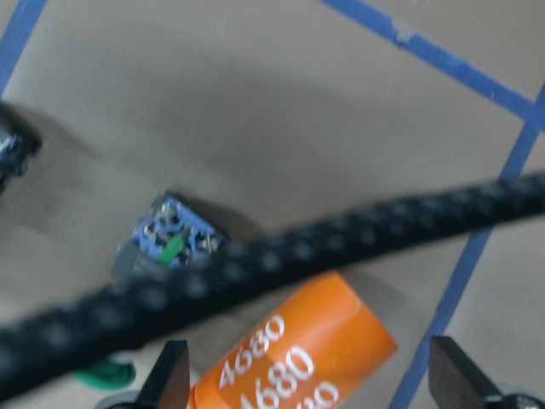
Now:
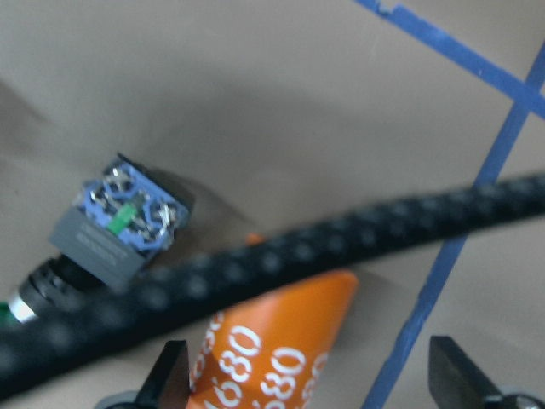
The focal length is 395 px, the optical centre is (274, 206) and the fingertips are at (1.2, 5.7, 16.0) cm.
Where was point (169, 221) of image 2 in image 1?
[211, 250]
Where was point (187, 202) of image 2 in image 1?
[226, 230]
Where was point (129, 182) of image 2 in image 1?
[176, 217]
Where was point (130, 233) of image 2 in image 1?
[179, 263]
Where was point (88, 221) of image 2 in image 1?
[142, 253]
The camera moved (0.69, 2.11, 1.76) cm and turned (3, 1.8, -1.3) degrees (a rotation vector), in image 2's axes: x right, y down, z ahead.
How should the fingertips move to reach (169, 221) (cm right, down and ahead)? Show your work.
Same point in image 1: (211, 250)
Lens distortion: small
With the camera's turn undone = (211, 250) rotated by (-3, -1.8, 1.3) degrees = (196, 270)
Shift in y = 270 - 221 = 49 px
Pixels from centre = 270 - 206 = 64 px
Depth = (focal length * move down - pixels from centre * move ahead) / shift = (395 * 2.11 - 64 * 1.76) / 49 = (833.45 - 112.64) / 49 = 720.81 / 49 = 14.7 cm
Right of the camera = (x - centre x) * depth / focal length = (169 - 274) * 14.7 / 395 = -3.9 cm
Down from the camera = (y - centre y) * depth / focal length = (221 - 206) * 14.7 / 395 = 0.6 cm
From the fingertips = (right, down, depth) - fingertips = (-3.9, 0.6, 14.7) - (1.2, 5.7, 16.0) = (-5.1, -5.1, -1.3) cm
Is that point where the fingertips would close? no
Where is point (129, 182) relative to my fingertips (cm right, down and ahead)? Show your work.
Same point in image 1: (176, 217)
Lens distortion: small
With the camera's turn undone = (176, 217) rotated by (-3, -1.8, 1.3) degrees = (162, 236)
Shift in y = 236 - 182 = 54 px
Pixels from centre = 236 - 206 = 30 px
Depth = (focal length * move down - pixels from centre * move ahead) / shift = (395 * 2.11 - 30 * 1.76) / 54 = (833.45 - 52.8) / 54 = 780.65 / 54 = 14.5 cm
Right of the camera = (x - centre x) * depth / focal length = (129 - 274) * 14.5 / 395 = -5.3 cm
Down from the camera = (y - centre y) * depth / focal length = (182 - 206) * 14.5 / 395 = -0.9 cm
From the fingertips = (right, down, depth) - fingertips = (-5.3, -0.9, 14.5) - (1.2, 5.7, 16.0) = (-6.5, -6.6, -1.5) cm
Is that point where the fingertips would close? no
